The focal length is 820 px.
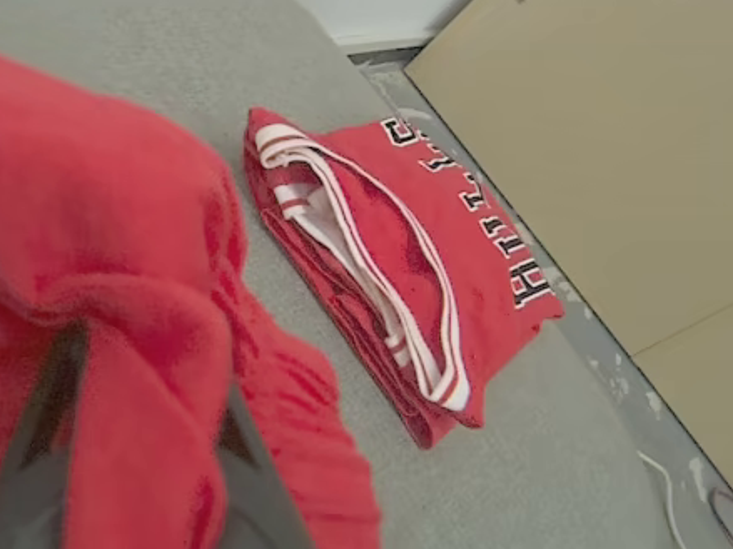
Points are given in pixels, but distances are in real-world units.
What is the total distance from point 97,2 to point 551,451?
0.370 metres

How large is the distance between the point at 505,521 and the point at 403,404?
8.2 centimetres

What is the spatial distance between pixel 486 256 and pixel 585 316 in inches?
38.71

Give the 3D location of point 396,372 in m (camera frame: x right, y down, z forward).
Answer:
(0.013, 0.047, 0.408)

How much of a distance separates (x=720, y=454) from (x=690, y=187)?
0.414 meters

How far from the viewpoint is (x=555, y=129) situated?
1386 mm

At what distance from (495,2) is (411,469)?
3.657 ft

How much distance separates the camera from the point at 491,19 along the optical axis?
1.387 m

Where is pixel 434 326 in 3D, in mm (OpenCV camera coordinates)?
(32, 26, 431)

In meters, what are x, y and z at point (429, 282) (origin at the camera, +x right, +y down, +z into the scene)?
(0.030, 0.005, 0.446)

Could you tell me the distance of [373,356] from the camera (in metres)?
0.410

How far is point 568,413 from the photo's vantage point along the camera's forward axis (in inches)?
21.31

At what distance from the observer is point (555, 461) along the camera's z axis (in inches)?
19.62

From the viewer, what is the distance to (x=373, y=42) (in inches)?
50.16

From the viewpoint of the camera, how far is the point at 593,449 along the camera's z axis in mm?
541

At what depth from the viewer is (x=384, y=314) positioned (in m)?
0.414

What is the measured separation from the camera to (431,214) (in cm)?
47.9
